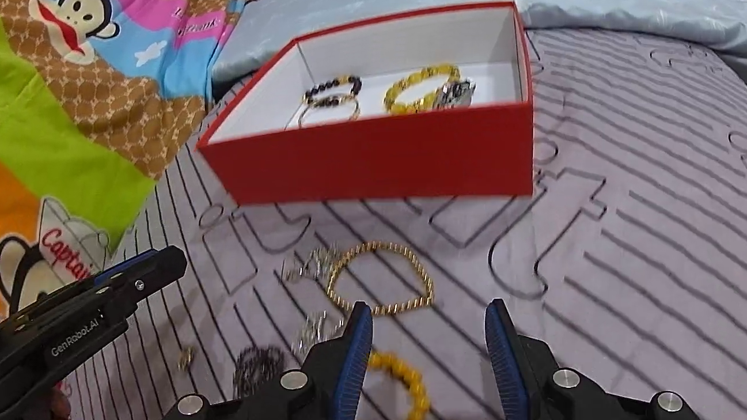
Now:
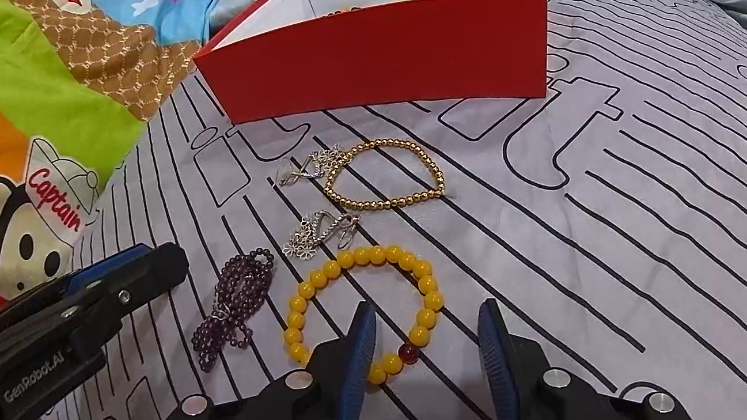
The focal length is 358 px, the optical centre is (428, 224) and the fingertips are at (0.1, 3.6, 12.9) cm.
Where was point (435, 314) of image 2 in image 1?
[423, 414]
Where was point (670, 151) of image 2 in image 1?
[649, 249]
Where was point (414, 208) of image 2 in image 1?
[407, 316]
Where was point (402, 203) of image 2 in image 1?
[396, 310]
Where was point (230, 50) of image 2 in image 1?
[231, 145]
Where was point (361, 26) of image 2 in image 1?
[356, 137]
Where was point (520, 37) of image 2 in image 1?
[506, 144]
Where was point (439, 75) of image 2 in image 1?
[429, 178]
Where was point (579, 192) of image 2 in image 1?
[556, 301]
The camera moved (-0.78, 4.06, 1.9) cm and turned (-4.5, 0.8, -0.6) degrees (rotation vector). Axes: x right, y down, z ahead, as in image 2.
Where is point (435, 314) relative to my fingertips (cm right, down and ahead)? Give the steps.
In image 1: (423, 414)
Lens distortion: too large to triangulate
Estimated depth: about 13.3 cm
Right of the camera = (x - centre x) * depth / focal length = (435 - 428) * 13.3 / 358 = 0.3 cm
Down from the camera = (y - centre y) * depth / focal length = (314 - 224) * 13.3 / 358 = 3.3 cm
Offset = (right, down, depth) - fingertips = (0.3, 3.3, 13.3) - (0.1, 3.6, 12.9) = (0.2, -0.3, 0.4) cm
Between the fingers? yes
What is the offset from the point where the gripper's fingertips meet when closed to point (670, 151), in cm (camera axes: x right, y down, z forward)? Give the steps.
In image 1: (649, 249)
Lens distortion: too large to triangulate
Estimated depth: about 15.5 cm
Right of the camera: about 12.8 cm
Down from the camera: about -3.9 cm
Offset = (right, down, depth) - fingertips = (12.8, -3.9, 15.5) - (0.1, 3.6, 12.9) = (12.7, -7.5, 2.6) cm
Between the fingers? no
